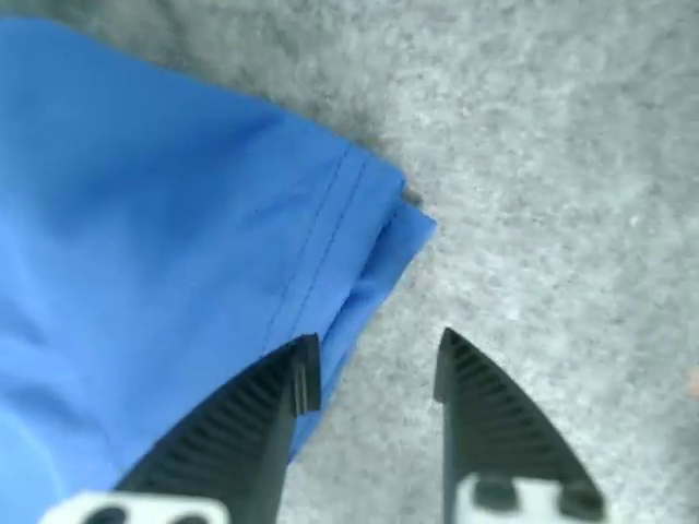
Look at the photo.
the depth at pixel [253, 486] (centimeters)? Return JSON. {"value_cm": 8.4}
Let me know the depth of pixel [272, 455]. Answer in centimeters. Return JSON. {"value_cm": 9.7}
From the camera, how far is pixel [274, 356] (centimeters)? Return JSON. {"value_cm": 12.1}
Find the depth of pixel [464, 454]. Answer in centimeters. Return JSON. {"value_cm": 8.2}
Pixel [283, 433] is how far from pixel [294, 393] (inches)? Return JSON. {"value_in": 0.5}
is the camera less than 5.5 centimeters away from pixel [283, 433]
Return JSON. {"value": false}
